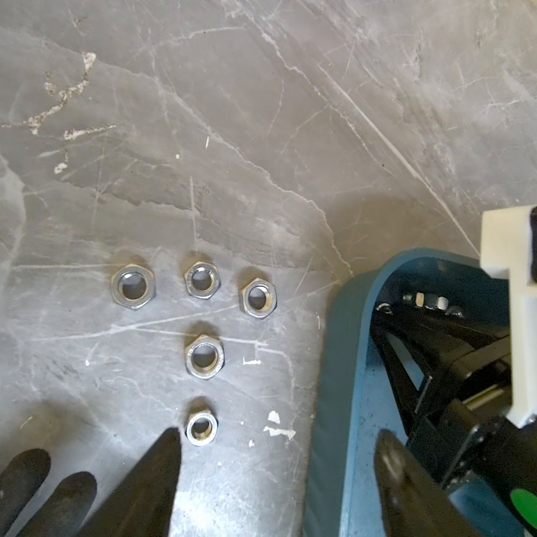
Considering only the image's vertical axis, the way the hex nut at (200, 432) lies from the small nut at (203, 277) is down.
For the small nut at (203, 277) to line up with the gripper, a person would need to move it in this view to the right.
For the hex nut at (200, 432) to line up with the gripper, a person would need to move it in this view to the right.
